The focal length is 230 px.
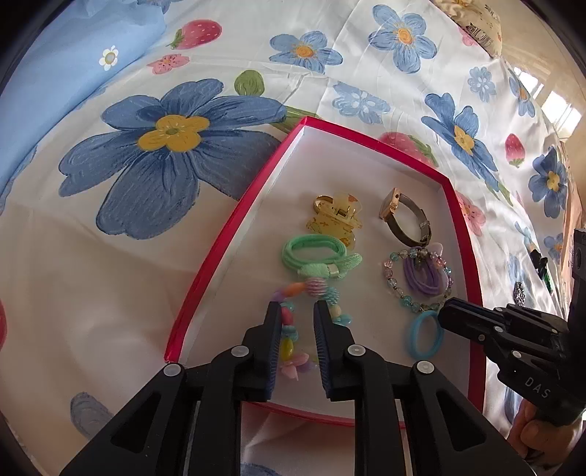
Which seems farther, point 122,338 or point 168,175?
point 168,175

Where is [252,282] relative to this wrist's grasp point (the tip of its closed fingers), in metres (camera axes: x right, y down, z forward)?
(-0.029, -0.013, 0.017)

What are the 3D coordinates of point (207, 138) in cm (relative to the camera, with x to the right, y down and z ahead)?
(-9.4, -11.8, 20.6)

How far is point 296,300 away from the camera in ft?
0.478

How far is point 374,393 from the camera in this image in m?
0.056

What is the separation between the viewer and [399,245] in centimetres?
19.4

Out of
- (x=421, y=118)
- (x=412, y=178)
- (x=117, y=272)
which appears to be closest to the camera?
(x=117, y=272)

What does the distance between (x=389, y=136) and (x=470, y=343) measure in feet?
1.043

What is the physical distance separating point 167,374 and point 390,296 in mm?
158

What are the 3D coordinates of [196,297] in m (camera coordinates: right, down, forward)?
(-0.055, 0.026, 0.115)

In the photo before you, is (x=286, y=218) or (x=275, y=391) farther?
(x=286, y=218)

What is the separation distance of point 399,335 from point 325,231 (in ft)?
0.321

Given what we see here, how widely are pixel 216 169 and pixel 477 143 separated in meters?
0.628

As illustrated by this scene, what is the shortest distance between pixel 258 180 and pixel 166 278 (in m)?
0.098

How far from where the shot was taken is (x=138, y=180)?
16.3cm

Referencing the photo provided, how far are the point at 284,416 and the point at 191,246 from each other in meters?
0.123

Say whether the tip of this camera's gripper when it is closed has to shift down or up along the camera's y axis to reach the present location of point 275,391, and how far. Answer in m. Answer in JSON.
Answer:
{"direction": "down", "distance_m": 0.047}

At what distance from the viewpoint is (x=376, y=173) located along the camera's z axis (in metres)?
0.248

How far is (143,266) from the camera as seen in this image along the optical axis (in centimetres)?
12.8

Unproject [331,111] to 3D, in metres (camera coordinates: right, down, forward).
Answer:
(0.056, -0.223, 0.311)

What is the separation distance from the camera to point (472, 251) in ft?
0.575

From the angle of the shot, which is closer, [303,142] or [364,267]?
[364,267]

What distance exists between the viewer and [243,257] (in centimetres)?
15.7

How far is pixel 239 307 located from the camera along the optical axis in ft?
0.447

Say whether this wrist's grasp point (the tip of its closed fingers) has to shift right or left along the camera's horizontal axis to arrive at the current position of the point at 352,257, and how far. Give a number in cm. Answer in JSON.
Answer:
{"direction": "right", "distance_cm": 3.8}

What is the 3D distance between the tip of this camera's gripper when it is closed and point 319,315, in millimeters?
29

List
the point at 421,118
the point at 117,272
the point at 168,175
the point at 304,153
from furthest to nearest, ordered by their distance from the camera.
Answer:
the point at 421,118
the point at 304,153
the point at 168,175
the point at 117,272
